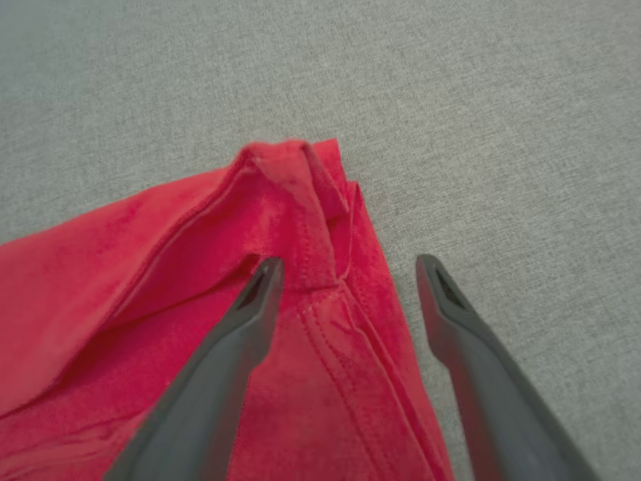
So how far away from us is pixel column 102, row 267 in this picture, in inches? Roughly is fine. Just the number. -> 5
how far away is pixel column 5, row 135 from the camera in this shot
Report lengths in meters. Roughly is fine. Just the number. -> 0.17
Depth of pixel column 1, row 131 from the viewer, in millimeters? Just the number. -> 174
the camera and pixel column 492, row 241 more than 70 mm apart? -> Yes.
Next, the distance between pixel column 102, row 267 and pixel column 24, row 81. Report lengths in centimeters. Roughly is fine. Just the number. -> 14
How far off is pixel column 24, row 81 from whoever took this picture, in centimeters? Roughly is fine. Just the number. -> 19
